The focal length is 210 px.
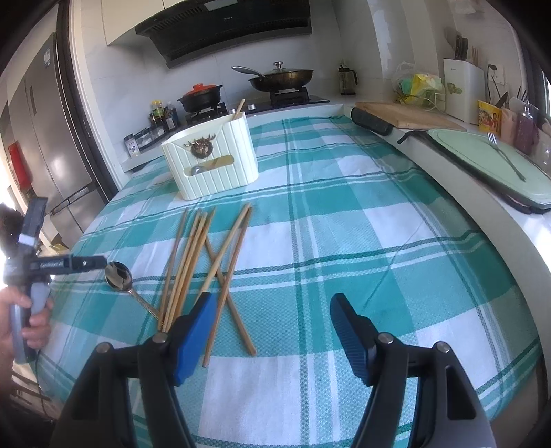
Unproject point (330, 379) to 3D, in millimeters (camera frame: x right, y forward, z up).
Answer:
(43, 127, -104)

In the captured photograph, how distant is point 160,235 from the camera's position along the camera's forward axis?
12.59 inches

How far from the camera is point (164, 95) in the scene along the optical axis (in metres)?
1.031

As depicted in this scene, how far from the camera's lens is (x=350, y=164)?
1.199 feet

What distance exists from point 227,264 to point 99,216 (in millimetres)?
569

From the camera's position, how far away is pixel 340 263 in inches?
8.18

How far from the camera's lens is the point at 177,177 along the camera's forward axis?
358mm

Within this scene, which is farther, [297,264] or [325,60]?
[325,60]

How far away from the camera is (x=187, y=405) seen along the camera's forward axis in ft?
0.404

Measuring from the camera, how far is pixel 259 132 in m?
0.677

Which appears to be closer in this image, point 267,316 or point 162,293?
point 267,316

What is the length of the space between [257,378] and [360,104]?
2.310 ft

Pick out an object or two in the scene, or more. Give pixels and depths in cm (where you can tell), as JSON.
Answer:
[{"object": "chopsticks", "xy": [193, 255], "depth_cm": 25.3}, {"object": "pan", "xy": [282, 78], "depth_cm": 73.3}, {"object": "spoon", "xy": [118, 275], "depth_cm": 22.6}, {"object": "holder", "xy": [214, 162], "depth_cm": 34.7}, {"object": "fridge", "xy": [41, 138]}, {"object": "pot", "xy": [201, 98], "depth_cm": 83.3}]

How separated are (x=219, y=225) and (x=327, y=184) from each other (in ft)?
0.596

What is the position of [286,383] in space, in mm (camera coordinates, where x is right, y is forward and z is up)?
(11, 132, -109)

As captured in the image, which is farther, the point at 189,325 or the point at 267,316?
the point at 267,316

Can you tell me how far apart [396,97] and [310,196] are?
0.802 metres

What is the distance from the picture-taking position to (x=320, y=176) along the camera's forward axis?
1.156 ft
